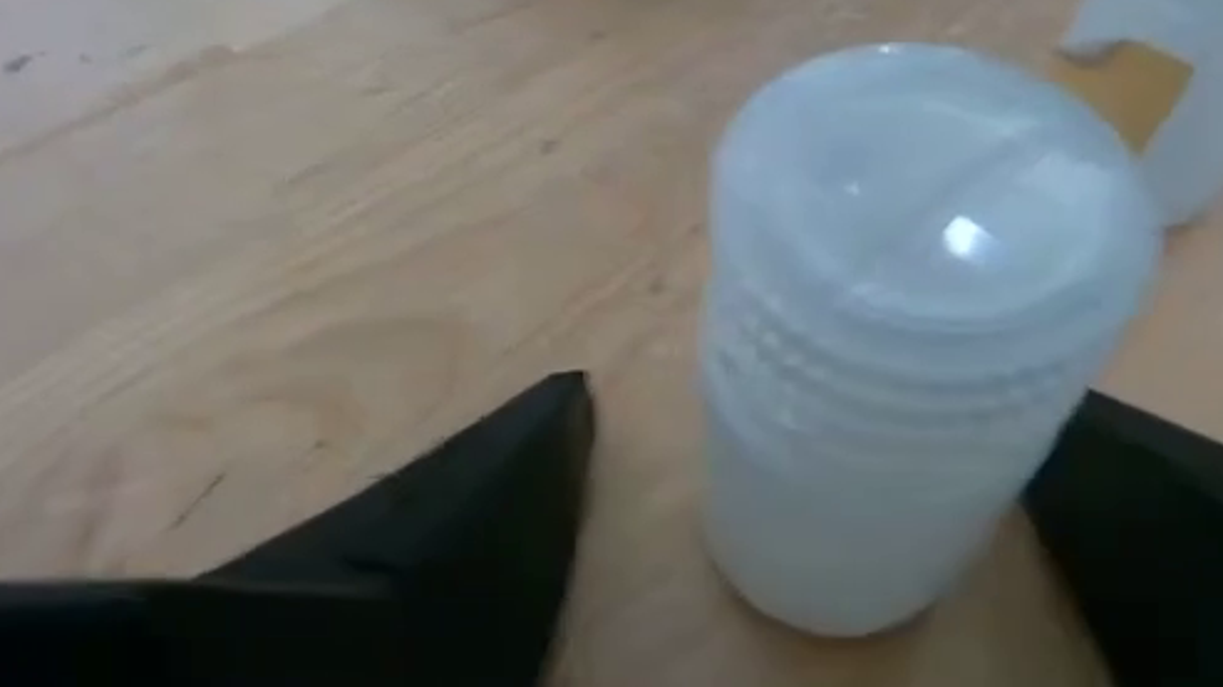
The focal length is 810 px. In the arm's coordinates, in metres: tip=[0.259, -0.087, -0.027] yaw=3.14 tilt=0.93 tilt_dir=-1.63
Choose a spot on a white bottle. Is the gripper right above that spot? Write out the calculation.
White bottle: at (921, 338)
Going straight down, the gripper lands at: (802, 398)
Error right in the picture ≈ 0.000 m
Error up in the picture ≈ -0.018 m (measured in the arm's xy plane; from this camera angle, the point appears above the landing spot)
Picture right, in the arm's axes = (cos(yaw), sin(yaw)) = (cos(3.14), sin(3.14)) = (-1.000, 0.002)
Picture up, in the arm's axes = (-sin(yaw), cos(yaw)) = (-0.002, -1.000)
Move = error right * picture right + error up * picture up = 0.000 * (-1.000, 0.002) + (-0.018) * (-0.002, -1.000) = (0.000, 0.018) m
Goal = tip + move = (0.259, -0.087) + (0.000, 0.018) = (0.259, -0.069) m
Distance to move = sqrt(0.000^2 + 0.018^2) = 0.018 m
Lined up (within 0.02 m)? 0.018 < 0.02, so yes
